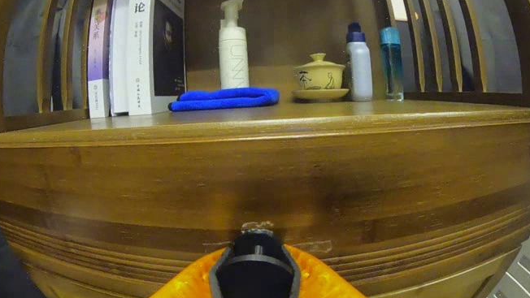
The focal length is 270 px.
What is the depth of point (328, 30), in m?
0.462
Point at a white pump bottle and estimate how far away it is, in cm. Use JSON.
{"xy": [232, 34], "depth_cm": 36.5}
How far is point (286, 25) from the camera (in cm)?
46.3
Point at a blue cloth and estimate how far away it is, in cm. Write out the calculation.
Pixel: (232, 97)
Opposite edges: (173, 101), (279, 95)
Size in pixels = √((279 − 173)² + (101 − 95)²) = 106 px
Physical size ≈ 14.2 cm
Depth = focal length × physical size / size in pixels = 270 × 14.2 / 106 = 36.2 cm
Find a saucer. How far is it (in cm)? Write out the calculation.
Pixel: (307, 93)
Opposite edges: (293, 95), (346, 93)
Size in pixels = √((346 − 293)² + (95 − 93)²) = 53 px
Physical size ≈ 7.8 cm
Depth = focal length × physical size / size in pixels = 270 × 7.8 / 53 = 39.7 cm
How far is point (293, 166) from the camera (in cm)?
14.7
